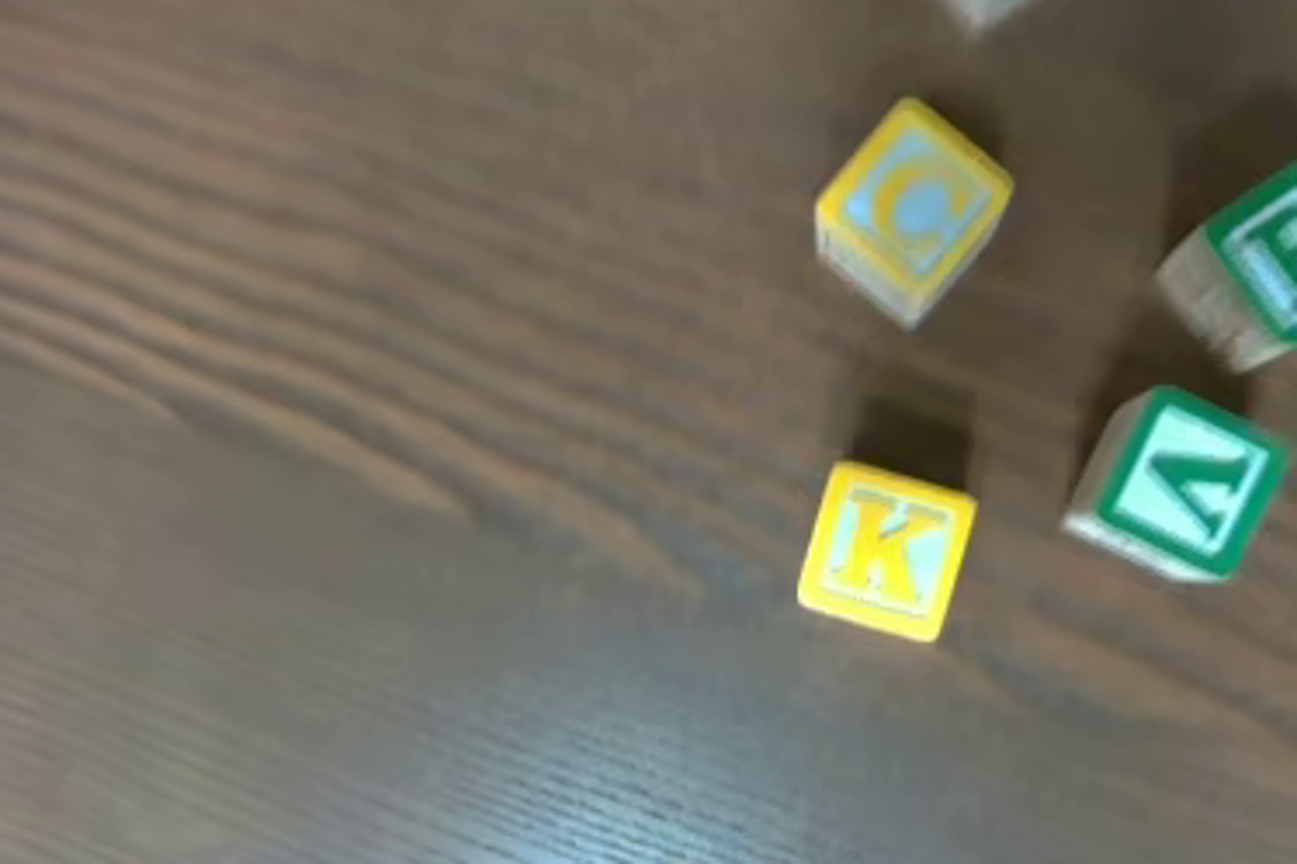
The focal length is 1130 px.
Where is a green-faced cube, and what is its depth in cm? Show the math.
Location: (1184, 466)
Endpoints: (1143, 563), (1214, 409)
Apparent size = √((1214 - 1143)² + (563 - 409)²) = 170 px
Actual size ≈ 3.4 cm
Distance = focal length × actual size / apparent size = 1130 × 3.4 / 170 = 22.6 cm
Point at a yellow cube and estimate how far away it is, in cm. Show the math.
Location: (917, 196)
Endpoints: (849, 161), (969, 261)
Apparent size = √((969 - 849)² + (261 - 161)²) = 156 px
Actual size ≈ 3.2 cm
Distance = focal length × actual size / apparent size = 1130 × 3.2 / 156 = 23.2 cm
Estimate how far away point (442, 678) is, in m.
0.268
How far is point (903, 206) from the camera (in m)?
0.228
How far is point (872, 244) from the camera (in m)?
0.230
